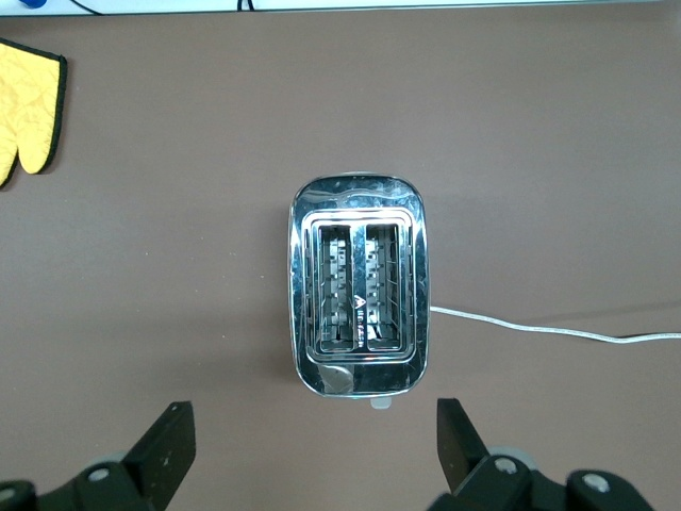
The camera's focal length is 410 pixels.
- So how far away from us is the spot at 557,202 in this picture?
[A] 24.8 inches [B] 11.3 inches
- A
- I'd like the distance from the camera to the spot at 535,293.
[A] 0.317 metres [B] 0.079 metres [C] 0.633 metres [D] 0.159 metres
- C
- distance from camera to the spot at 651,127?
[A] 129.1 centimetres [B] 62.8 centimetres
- B
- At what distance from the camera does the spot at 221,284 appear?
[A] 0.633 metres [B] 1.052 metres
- A
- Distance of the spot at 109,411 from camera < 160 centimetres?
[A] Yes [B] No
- A
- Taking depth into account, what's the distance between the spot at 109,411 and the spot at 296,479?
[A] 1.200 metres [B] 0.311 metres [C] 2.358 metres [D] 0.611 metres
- B
